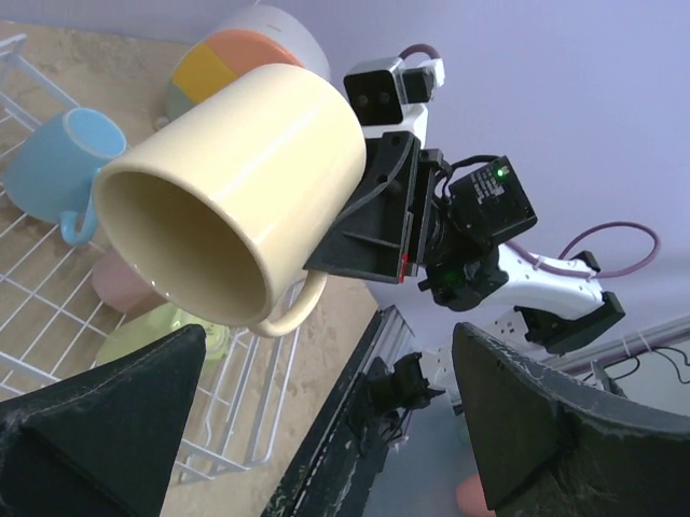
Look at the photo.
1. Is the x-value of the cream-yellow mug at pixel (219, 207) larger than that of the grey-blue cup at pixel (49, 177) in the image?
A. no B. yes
B
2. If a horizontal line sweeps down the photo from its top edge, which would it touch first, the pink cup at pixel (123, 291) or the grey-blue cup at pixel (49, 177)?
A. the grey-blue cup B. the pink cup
A
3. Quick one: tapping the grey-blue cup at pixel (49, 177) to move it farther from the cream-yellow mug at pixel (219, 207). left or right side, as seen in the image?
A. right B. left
A
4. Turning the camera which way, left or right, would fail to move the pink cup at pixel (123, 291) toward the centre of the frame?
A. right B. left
A
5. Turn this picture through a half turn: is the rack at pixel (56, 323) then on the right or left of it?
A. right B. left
A
